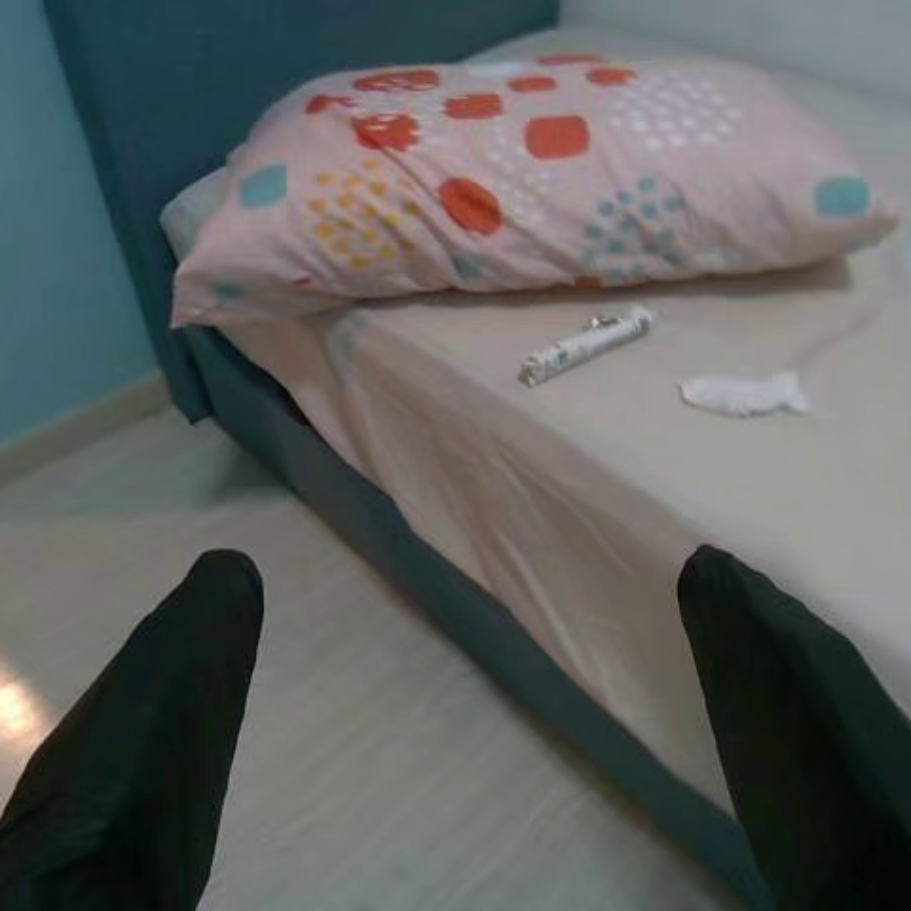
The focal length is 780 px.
1. If you sort the crumpled white tissue located at (743, 393) and the small tube located at (585, 348) by x ascending, which is at index 0, the crumpled white tissue located at (743, 393) or the small tube located at (585, 348)?
the small tube
2. Suppose the picture is mirrored left-to-right. Is the crumpled white tissue located at (743, 393) then to the left or right of the small tube located at (585, 348)?
left
